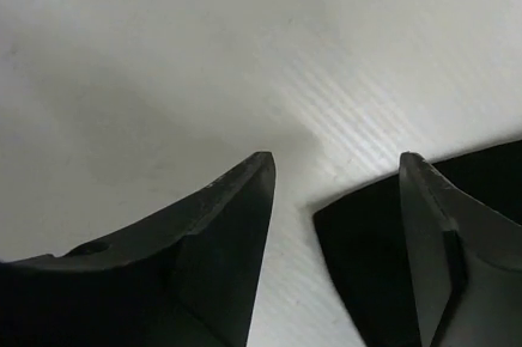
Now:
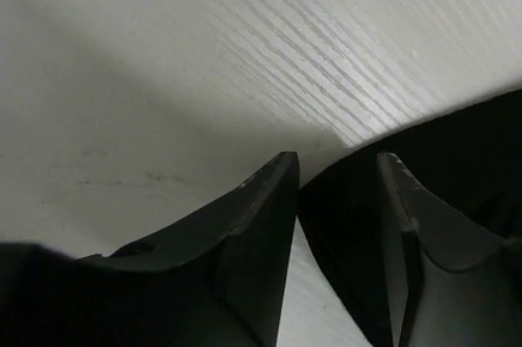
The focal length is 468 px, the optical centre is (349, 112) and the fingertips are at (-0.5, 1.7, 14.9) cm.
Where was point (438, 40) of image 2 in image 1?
[440, 97]
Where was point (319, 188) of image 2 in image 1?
[335, 213]
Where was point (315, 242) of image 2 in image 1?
[330, 260]
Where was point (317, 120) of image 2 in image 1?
[337, 155]
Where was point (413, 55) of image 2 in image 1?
[419, 109]
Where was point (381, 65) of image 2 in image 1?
[392, 115]
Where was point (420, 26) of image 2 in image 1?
[425, 86]
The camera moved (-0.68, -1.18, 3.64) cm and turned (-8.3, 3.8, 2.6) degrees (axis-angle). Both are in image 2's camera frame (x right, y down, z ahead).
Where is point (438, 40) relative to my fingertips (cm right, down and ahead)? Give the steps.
In image 1: (440, 97)
Lens distortion: small
Corrected for the turn = (440, 97) rotated by (8.3, -3.8, -2.6) degrees = (407, 25)
Parallax in x = 407 − 438 = -31 px
Pixels from centre = 407 − 349 = 58 px
Depth = (focal length × move right − pixels from centre × move ahead) / parallax = (468 × (-0.68) − 58 × 3.64) / (-31) = (-318.24 − 211.12) / (-31) = -529.36 / (-31) = 17.1 cm
Right of the camera = (x − centre x) × depth / focal length = (438 − 349) × 17.1 / 468 = 3.3 cm
Down from the camera = (y − centre y) × depth / focal length = (40 − 112) × 17.1 / 468 = -2.6 cm
From the fingertips = (right, down, depth) − fingertips = (3.3, -2.6, 17.1) − (-0.5, 1.7, 14.9) = (3.8, -4.3, 2.2) cm
Between the fingers? no
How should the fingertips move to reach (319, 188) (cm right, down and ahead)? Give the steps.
In image 1: (335, 213)
Lens distortion: small
Corrected for the turn = (335, 213) rotated by (8.3, -3.8, -2.6) degrees = (307, 145)
Parallax in y = 145 − 188 = -43 px
Pixels from centre = 145 − 112 = 33 px
Depth = (focal length × move down − pixels from centre × move ahead) / parallax = (468 × (-1.18) − 33 × 3.64) / (-43) = (-552.24 − 120.12) / (-43) = -672.36 / (-43) = 15.6 cm
Right of the camera = (x − centre x) × depth / focal length = (319 − 349) × 15.6 / 468 = -1.0 cm
Down from the camera = (y − centre y) × depth / focal length = (188 − 112) × 15.6 / 468 = 2.5 cm
From the fingertips = (right, down, depth) − fingertips = (-1.0, 2.5, 15.6) − (-0.5, 1.7, 14.9) = (-0.5, 0.8, 0.7) cm
Between the fingers? maybe
